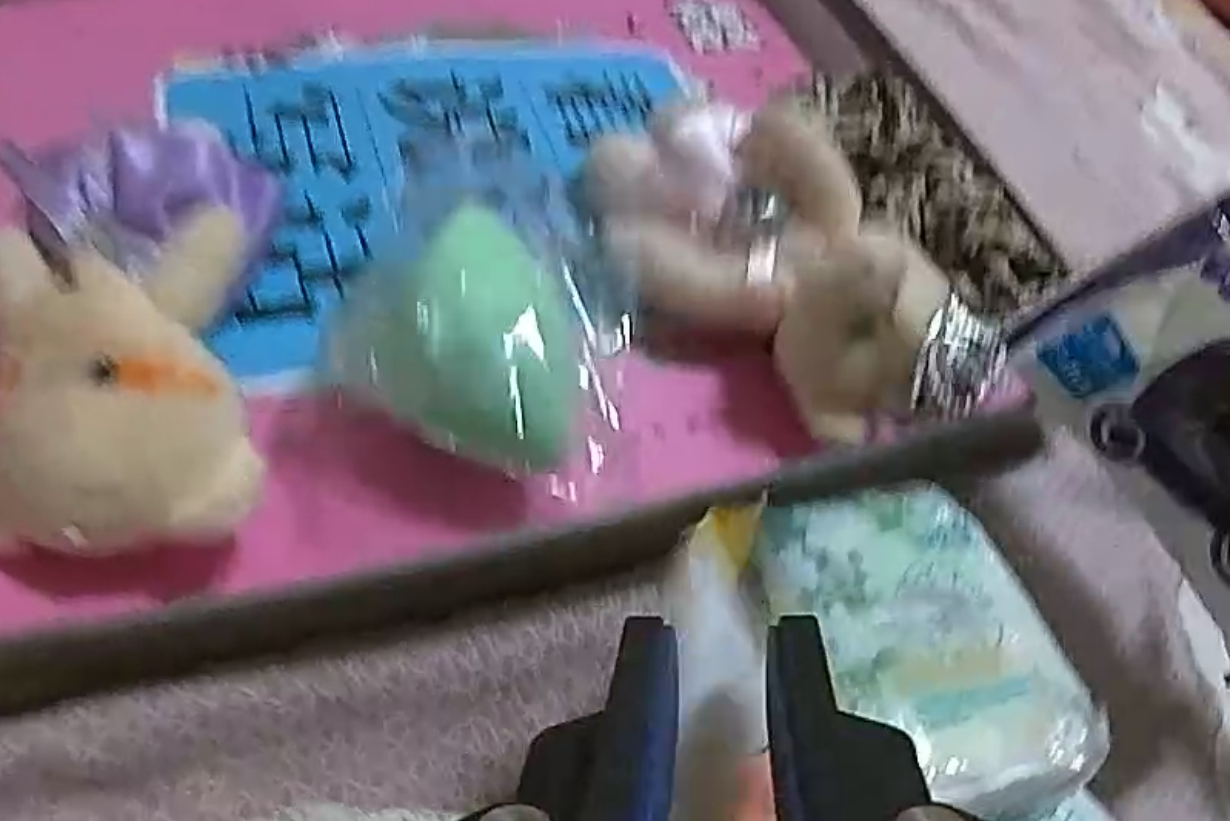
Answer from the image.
Consider two statements: the green sponge at x=468, y=335 is to the right of the cream bunny plush at x=117, y=432, and the green sponge at x=468, y=335 is to the left of the cream bunny plush at x=117, y=432. Which statement fails, the second claim or the first claim?
a. the second claim
b. the first claim
a.
If this image were projected onto a thin translucent screen, which side of the green sponge at x=468, y=335 would the cream bunny plush at x=117, y=432 seem to be on, right or left, to someone standing behind the screen?
a. left
b. right
b.
